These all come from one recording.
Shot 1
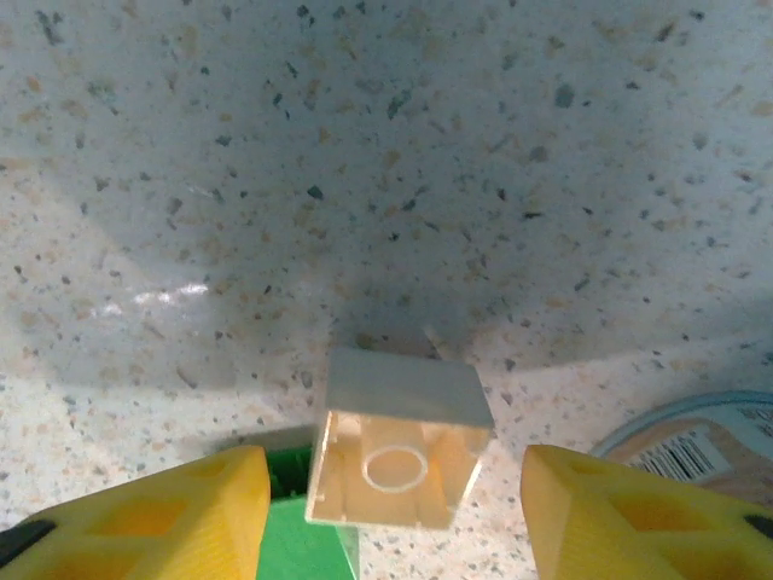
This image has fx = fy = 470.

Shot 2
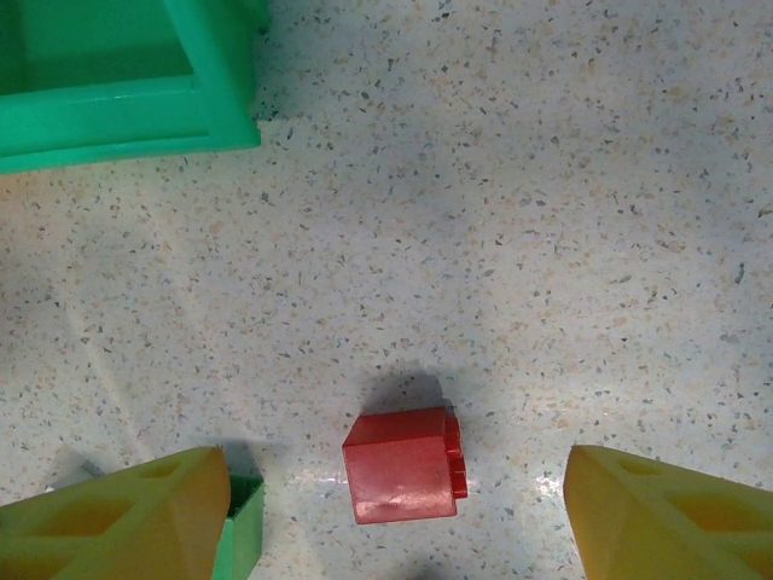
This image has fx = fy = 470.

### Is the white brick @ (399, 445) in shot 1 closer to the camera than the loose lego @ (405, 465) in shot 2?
yes

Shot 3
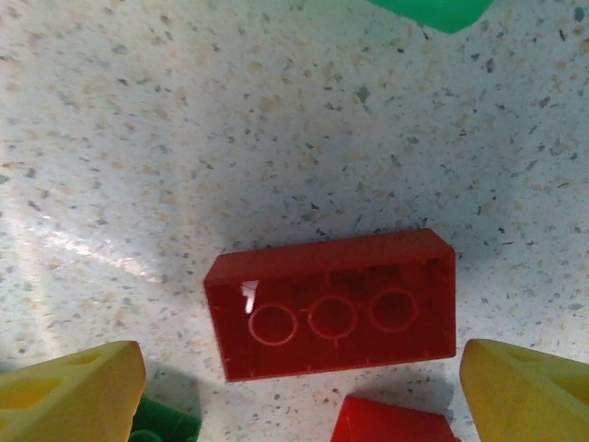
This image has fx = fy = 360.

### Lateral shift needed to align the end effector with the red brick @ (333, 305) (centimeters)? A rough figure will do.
1 to the right

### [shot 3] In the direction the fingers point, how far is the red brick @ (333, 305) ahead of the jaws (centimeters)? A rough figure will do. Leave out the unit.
1

